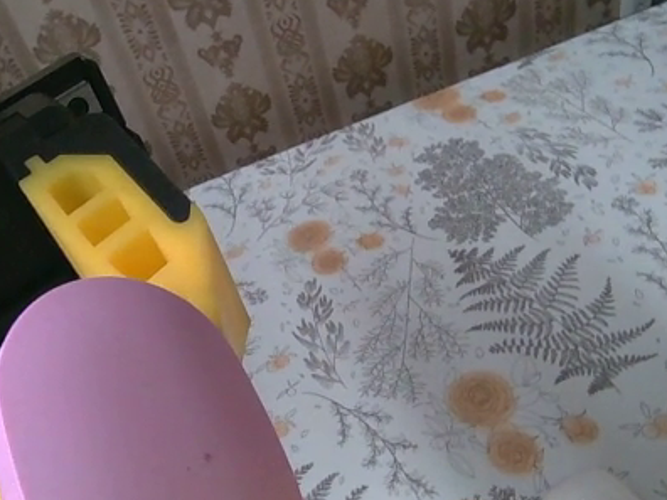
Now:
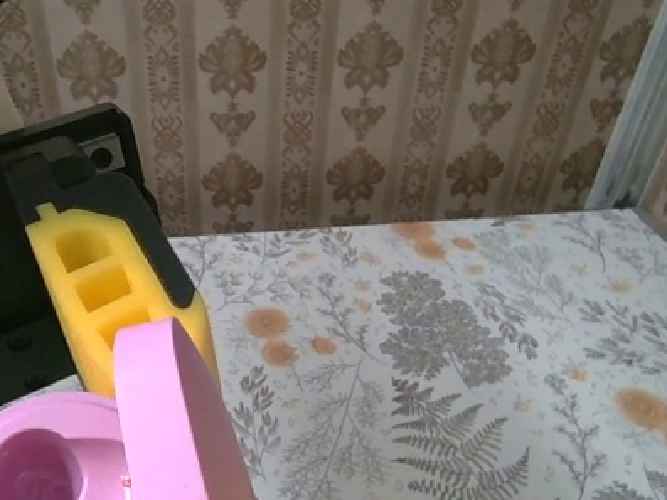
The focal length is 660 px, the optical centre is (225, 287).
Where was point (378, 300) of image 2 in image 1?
[416, 180]
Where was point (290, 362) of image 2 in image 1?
[341, 267]
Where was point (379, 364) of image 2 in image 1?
[432, 241]
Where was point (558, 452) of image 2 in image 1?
[643, 272]
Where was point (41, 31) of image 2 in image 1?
[8, 25]
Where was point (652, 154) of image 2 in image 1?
out of view
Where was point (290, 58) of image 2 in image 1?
out of view
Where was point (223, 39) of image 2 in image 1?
out of view
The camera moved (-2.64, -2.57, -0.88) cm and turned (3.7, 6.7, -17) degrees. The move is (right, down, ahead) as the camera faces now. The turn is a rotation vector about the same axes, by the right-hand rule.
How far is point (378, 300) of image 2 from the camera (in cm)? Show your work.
In image 1: (416, 180)
Lens distortion: small
Corrected for the turn = (416, 180) rotated by (-3.7, -6.7, 17) degrees = (351, 272)
Parallax in y = 272 - 300 = -28 px
Pixels from centre = 272 - 287 = -15 px
Depth = (focal length * move down - pixels from centre * move ahead) / parallax = (660 * (-2.57) - (-15) * (-0.88)) / (-28) = (-1696.2 - 13.2) / (-28) = -1709.4 / (-28) = 61.1 cm
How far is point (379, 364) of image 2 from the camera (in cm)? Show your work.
In image 1: (432, 241)
Lens distortion: small
Corrected for the turn = (432, 241) rotated by (-3.7, -6.7, 17) degrees = (349, 333)
Parallax in y = 333 - 364 = -31 px
Pixels from centre = 333 - 287 = 46 px
Depth = (focal length * move down - pixels from centre * move ahead) / parallax = (660 * (-2.57) - 46 * (-0.88)) / (-31) = (-1696.2 - (-40.48)) / (-31) = -1655.72 / (-31) = 53.4 cm
